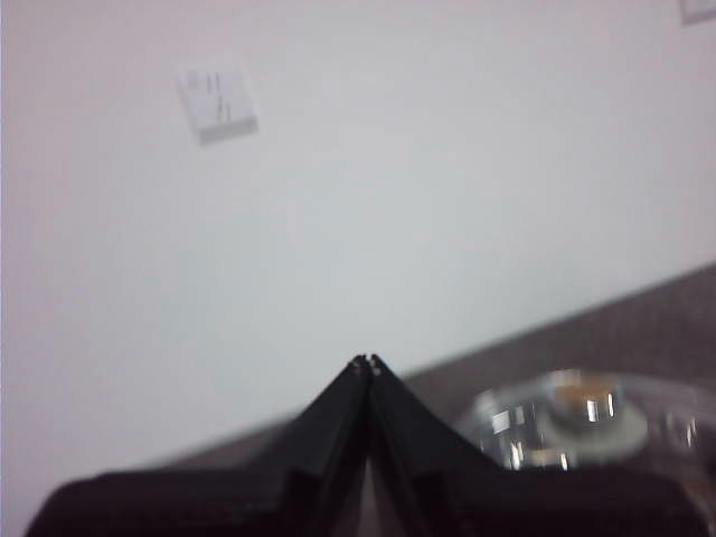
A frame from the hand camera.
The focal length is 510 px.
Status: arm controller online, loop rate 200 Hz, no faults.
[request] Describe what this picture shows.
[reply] A dark gripper reaches in from the bottom edge, with a shiny, see-through round object on a dark surface to its right and a plain white area behind with a small white rectangular fixture on it.
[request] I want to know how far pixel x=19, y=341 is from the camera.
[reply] 27.0 inches
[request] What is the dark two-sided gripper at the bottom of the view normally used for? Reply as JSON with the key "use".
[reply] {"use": "grasping and holding objects"}
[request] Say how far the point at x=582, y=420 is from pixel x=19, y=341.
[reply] 27.7 inches
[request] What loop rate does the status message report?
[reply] The reported loop rate is 200 Hz.
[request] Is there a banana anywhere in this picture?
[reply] No, there isn't.
